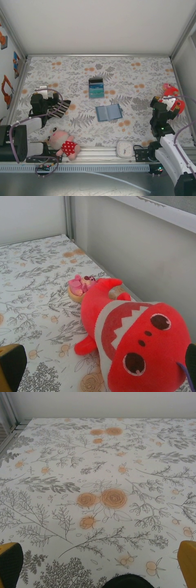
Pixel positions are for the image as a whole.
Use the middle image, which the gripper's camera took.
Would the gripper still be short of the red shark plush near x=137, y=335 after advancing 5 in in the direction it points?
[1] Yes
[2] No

2

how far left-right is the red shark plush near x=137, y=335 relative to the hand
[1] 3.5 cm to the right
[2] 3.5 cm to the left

1

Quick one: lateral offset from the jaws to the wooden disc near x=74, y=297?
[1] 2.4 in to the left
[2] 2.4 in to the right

1

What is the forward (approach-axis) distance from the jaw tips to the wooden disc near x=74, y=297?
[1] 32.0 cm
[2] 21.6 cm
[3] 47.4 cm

2

